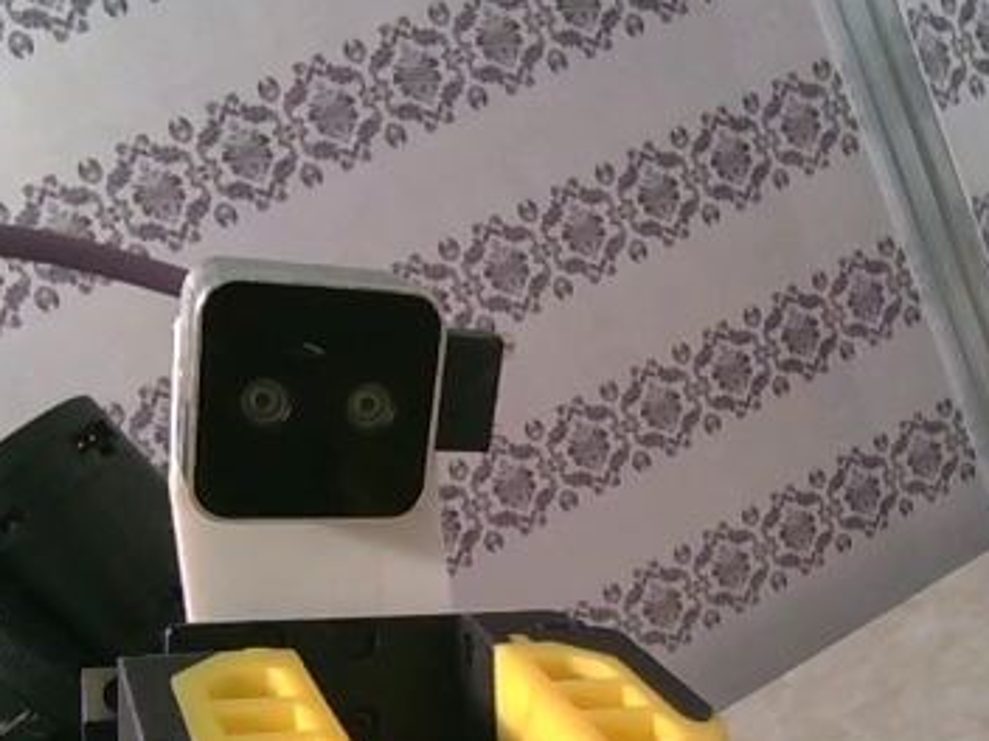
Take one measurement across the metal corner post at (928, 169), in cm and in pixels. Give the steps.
True size ≈ 4.7 cm
Opposite edges: (887, 184), (953, 161)
Size in the image = √((953 - 887)² + (184 - 161)²) = 70 px
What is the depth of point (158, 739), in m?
0.134
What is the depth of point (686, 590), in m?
0.815
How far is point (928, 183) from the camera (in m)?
0.791
